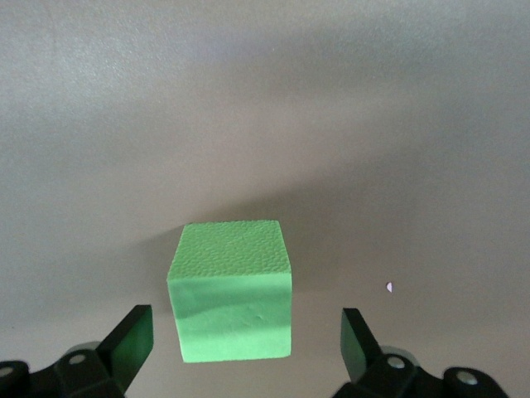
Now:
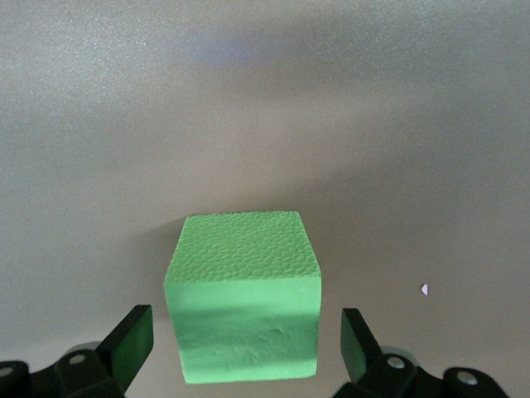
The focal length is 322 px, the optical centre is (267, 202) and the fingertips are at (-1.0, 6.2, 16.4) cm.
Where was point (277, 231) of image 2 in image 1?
[259, 237]
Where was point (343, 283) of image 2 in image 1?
[315, 282]
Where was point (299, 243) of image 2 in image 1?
[276, 247]
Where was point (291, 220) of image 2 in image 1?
[271, 228]
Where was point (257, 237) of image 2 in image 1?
[243, 242]
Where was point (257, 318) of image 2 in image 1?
[242, 307]
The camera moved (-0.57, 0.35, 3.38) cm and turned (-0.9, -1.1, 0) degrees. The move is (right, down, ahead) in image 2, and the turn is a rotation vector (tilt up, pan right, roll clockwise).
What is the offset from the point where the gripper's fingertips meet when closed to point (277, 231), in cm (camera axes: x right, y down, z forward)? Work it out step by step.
Match in image 1: (259, 237)
Lens distortion: small
Corrected for the turn = (259, 237) rotated by (0.9, 1.1, 0) degrees = (265, 232)
Disparity in x = 265 - 277 = -12 px
Pixels from centre = 265 - 267 = -2 px
Depth = (focal length × move right - pixels from centre × move ahead) / disparity = (322 × (-0.57) - (-2) × 3.38) / (-12) = (-183.54 - (-6.76)) / (-12) = -176.78 / (-12) = 14.7 cm
Right of the camera = (x - centre x) × depth / focal length = (277 - 267) × 14.7 / 322 = 0.5 cm
Down from the camera = (y - centre y) × depth / focal length = (231 - 202) × 14.7 / 322 = 1.3 cm
Offset = (right, down, depth) - fingertips = (0.5, 1.3, 14.7) - (-1.0, 6.2, 16.4) = (1.5, -4.9, -1.7) cm
Between the fingers? no
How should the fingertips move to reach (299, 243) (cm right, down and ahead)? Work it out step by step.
Match in image 1: (276, 247)
Lens distortion: small
Corrected for the turn = (276, 247) rotated by (0.9, 1.1, 0) degrees = (282, 242)
Disparity in x = 282 - 299 = -17 px
Pixels from centre = 282 - 267 = 15 px
Depth = (focal length × move right - pixels from centre × move ahead) / disparity = (322 × (-0.57) - 15 × 3.38) / (-17) = (-183.54 - 50.7) / (-17) = -234.24 / (-17) = 13.8 cm
Right of the camera = (x - centre x) × depth / focal length = (299 - 267) × 13.8 / 322 = 1.4 cm
Down from the camera = (y - centre y) × depth / focal length = (243 - 202) × 13.8 / 322 = 1.8 cm
Offset = (right, down, depth) - fingertips = (1.4, 1.8, 13.8) - (-1.0, 6.2, 16.4) = (2.4, -4.4, -2.6) cm
Between the fingers? no
